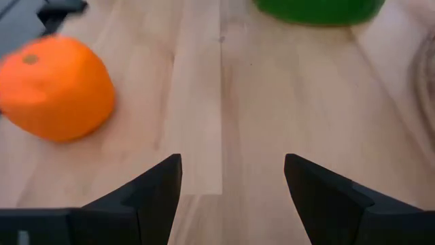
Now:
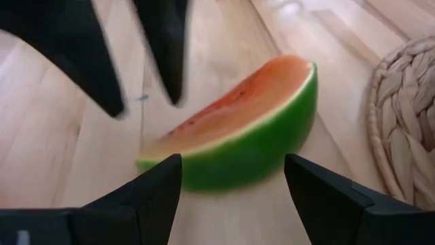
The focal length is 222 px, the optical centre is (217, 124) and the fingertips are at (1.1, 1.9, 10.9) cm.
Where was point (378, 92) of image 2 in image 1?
[428, 64]
